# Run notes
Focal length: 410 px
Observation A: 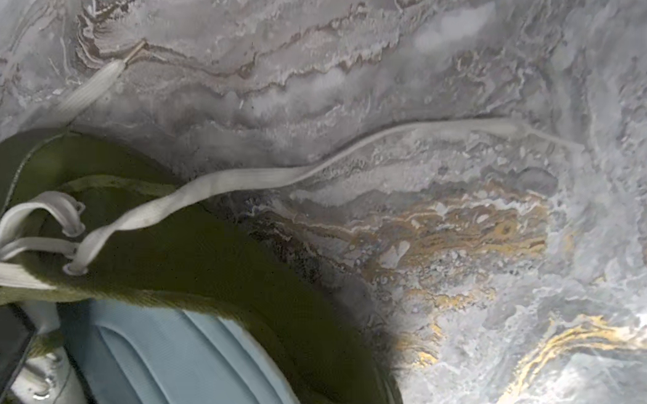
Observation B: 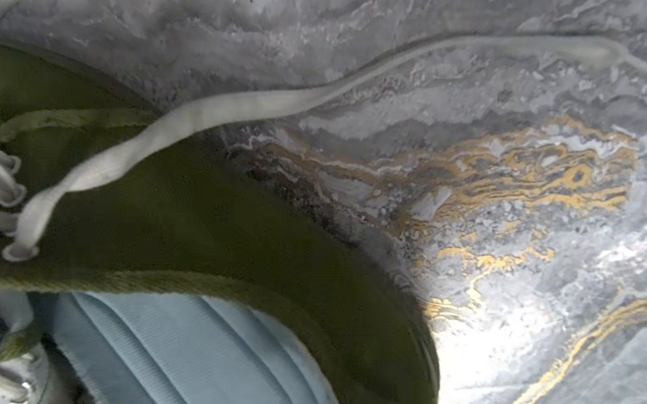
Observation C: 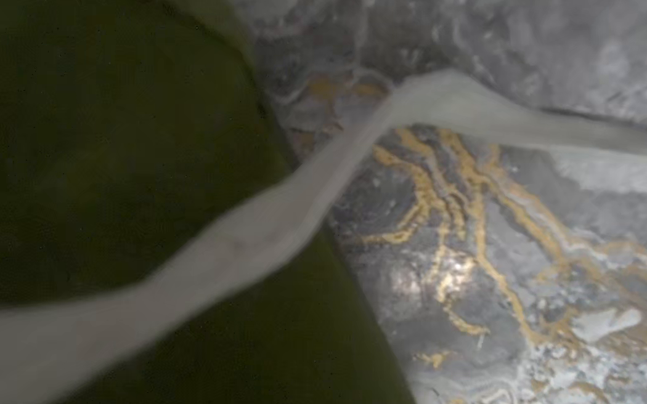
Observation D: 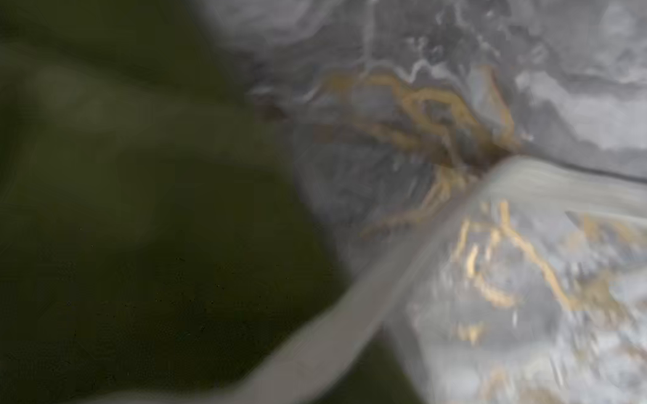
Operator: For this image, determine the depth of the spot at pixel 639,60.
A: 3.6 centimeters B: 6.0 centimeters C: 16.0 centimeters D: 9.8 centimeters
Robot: D
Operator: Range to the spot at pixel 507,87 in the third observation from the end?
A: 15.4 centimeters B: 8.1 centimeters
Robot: A
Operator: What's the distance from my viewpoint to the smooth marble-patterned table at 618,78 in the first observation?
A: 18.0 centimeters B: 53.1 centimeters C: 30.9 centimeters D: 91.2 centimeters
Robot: A
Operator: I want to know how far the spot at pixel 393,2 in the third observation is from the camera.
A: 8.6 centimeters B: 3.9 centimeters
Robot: A
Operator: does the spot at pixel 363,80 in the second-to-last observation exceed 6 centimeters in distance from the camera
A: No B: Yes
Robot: B
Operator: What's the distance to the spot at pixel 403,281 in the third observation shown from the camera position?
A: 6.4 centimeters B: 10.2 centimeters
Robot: B
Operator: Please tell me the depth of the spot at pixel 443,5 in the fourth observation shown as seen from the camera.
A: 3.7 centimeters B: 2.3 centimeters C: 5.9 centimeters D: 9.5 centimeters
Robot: D
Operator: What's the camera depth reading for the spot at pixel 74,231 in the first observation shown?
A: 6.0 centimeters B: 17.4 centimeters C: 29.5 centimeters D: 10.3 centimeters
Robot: B
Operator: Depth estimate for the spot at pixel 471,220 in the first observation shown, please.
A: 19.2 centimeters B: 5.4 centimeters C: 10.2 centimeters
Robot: A
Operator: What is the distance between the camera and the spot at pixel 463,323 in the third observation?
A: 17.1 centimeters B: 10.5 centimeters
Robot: B
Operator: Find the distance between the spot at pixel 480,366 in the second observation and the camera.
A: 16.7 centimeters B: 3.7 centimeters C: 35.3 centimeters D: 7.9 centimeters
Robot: A
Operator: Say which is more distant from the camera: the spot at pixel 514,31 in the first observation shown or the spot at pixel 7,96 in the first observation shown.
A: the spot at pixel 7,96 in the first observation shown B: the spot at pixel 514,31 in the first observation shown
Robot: A
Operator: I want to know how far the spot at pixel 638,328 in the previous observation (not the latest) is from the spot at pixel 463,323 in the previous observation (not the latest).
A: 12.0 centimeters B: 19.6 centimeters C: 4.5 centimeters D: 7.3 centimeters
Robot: C
